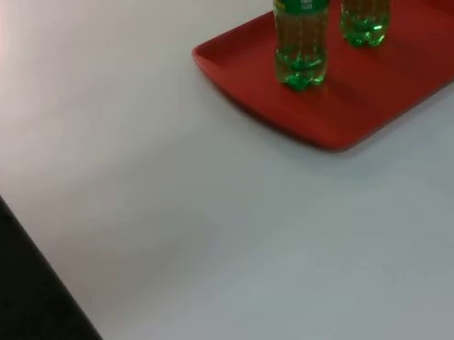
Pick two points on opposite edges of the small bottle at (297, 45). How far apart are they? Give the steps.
Physical span ≈ 5.5 cm
Edge pixels: (276, 45), (325, 45)
Span in the image = 325 − 276 = 49 px
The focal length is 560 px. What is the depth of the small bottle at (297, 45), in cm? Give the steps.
Distance from the camera = focal length × physical span ÷ span in the image = 560 × 5.5 ÷ 49 = 62.9 cm
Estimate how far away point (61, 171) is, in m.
0.58
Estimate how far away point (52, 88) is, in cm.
68.1
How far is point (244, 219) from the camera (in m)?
0.54
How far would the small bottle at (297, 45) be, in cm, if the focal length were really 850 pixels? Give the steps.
Distance from the camera = focal length × physical span ÷ span in the image = 850 × 5.5 ÷ 49 = 95.4 cm
